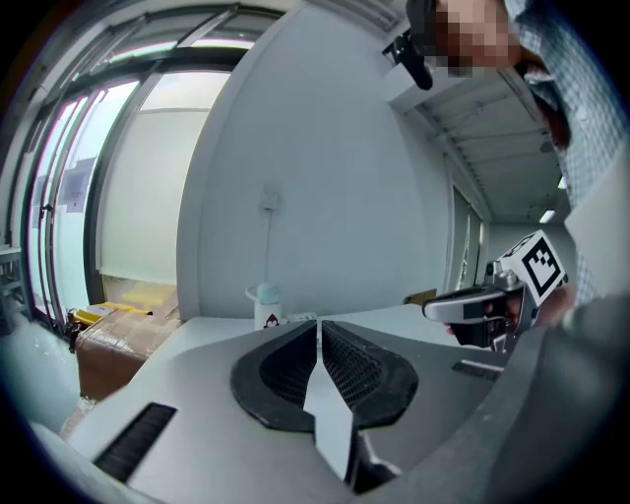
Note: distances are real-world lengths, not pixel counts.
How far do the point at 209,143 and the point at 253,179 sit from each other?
10.22 inches

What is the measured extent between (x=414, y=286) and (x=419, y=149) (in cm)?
128.1

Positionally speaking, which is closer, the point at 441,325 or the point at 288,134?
the point at 441,325

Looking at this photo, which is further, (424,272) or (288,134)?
(424,272)

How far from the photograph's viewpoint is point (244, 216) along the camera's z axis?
0.572 m

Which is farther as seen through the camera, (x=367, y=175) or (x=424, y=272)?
(x=424, y=272)

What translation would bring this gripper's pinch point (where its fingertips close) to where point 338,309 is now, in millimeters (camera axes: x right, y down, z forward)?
(107, 275, 671)

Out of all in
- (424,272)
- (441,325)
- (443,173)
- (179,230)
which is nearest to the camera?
(179,230)

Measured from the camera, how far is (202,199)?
0.484 m

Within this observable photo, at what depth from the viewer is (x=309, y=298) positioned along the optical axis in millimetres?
710

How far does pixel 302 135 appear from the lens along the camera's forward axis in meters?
0.639

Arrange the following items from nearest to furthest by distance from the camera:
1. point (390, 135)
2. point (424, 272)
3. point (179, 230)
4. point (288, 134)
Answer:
point (179, 230)
point (288, 134)
point (390, 135)
point (424, 272)

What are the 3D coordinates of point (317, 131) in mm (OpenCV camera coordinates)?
(1, -634, 668)

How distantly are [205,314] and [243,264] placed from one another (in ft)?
0.928

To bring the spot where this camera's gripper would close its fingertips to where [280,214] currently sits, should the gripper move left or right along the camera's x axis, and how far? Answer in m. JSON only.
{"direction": "left", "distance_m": 0.171}

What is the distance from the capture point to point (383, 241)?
2.917 feet

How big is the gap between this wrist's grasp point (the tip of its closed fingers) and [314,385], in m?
0.294

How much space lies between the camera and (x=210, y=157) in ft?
1.556

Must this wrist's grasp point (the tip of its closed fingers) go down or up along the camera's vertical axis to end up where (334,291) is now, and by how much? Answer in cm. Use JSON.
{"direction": "down", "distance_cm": 16.7}

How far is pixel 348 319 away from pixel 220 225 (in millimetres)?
672

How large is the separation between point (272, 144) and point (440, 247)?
1.718 m

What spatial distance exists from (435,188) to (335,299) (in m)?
1.496

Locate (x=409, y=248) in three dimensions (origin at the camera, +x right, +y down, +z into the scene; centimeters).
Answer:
(70.3, -1.2, 102.2)

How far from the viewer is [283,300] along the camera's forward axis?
0.658 metres

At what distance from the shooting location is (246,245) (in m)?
0.584

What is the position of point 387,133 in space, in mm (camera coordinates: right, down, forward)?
(525, -877, 882)

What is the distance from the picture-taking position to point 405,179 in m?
0.971
